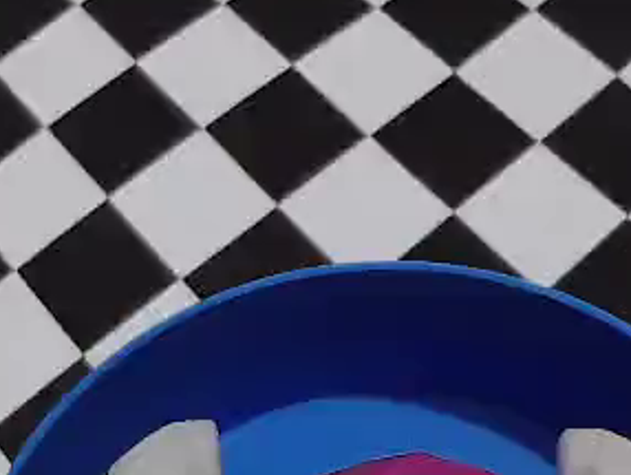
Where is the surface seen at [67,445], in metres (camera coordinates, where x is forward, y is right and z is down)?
(0.140, -0.030, 0.025)

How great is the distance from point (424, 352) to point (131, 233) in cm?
5.7

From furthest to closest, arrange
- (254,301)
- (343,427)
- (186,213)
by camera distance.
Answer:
(186,213) > (343,427) > (254,301)

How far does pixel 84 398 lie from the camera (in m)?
0.14

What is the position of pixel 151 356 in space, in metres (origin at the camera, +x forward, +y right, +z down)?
(0.144, -0.020, 0.014)

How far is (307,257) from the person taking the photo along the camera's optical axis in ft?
0.62

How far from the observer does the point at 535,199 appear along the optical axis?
0.19 metres

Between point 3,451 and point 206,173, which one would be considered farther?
point 206,173

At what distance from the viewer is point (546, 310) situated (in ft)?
0.47

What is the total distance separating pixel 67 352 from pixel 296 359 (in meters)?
0.04

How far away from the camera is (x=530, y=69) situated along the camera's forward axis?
0.675ft

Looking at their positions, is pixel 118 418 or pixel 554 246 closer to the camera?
pixel 118 418

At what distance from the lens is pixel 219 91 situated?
0.680ft

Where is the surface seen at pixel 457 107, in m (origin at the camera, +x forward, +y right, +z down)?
(0.203, 0.024, -0.022)

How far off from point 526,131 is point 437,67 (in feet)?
0.07

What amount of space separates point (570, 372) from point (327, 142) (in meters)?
0.07

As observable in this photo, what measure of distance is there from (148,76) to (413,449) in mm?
82

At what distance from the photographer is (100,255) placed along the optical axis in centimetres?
19.3

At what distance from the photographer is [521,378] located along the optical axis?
6.33 inches

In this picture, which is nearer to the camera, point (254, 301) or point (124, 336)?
point (254, 301)

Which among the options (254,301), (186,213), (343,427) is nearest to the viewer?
(254,301)

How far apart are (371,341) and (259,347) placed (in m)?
0.01

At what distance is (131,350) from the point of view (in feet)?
0.46
